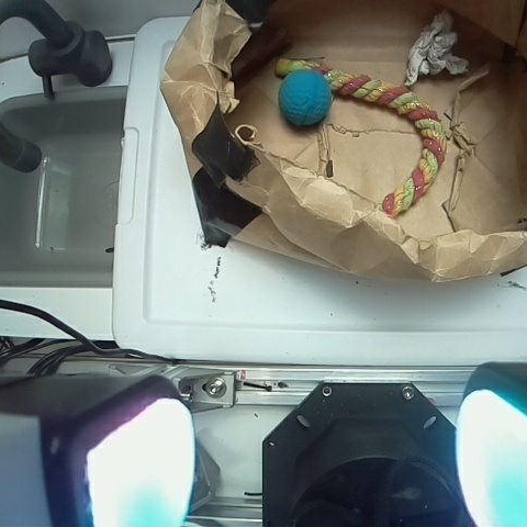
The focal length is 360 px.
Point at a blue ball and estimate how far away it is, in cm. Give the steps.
Position in the image: (305, 98)
Endpoints: (305, 69), (305, 126)
Size in the image = 126 - 69 = 57 px
Real size ~ 4.3 cm
Distance = focal length * real size / size in the image = 360 * 4.3 / 57 = 27.2 cm
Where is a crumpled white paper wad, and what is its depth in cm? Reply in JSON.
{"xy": [434, 46], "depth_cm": 27.4}
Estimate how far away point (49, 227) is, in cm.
30.4
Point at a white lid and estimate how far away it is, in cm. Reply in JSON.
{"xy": [352, 314], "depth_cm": 28.6}
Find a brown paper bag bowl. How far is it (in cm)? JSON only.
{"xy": [310, 231], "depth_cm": 20.1}
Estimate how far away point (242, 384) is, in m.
0.285
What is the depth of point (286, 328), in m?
0.286
